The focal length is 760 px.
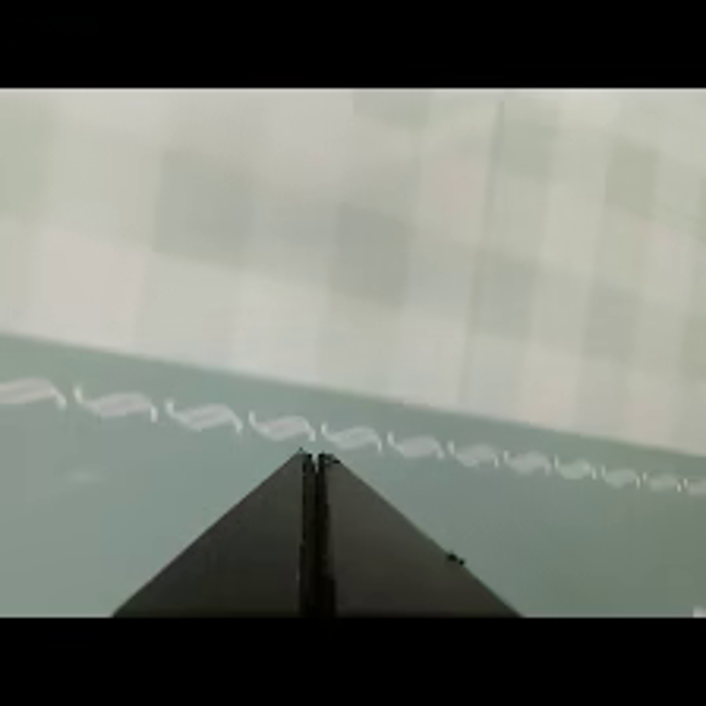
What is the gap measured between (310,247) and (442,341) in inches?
3.12

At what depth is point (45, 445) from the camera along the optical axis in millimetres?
271

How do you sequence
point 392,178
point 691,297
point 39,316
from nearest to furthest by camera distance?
point 39,316
point 392,178
point 691,297

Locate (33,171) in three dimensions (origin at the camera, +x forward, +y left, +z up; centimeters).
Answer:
(26.8, 10.5, 6.9)

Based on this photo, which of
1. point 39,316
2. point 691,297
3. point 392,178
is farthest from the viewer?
point 691,297

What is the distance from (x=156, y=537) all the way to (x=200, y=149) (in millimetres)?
151

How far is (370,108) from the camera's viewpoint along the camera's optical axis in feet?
1.087

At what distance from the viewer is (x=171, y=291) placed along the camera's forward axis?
29.2 cm

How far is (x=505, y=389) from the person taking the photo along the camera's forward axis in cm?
37.1

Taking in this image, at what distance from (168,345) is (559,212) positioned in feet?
0.702

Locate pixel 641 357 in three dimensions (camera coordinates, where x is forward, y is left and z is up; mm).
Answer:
(416, -172, 4)

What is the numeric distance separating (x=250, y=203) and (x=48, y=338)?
0.095m

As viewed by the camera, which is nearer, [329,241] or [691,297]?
[329,241]

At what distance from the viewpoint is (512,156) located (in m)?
0.370

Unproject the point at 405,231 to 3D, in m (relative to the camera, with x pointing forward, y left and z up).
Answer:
(0.342, -0.034, 0.060)

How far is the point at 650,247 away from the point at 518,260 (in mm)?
97

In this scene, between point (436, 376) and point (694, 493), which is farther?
point (694, 493)

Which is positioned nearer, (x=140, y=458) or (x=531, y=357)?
(x=140, y=458)

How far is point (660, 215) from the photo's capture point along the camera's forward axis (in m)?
0.422

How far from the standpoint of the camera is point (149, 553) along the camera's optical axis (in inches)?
11.36

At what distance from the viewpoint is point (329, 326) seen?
0.325 m

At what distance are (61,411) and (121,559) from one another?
0.197ft

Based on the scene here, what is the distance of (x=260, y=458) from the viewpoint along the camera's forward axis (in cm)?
31.0
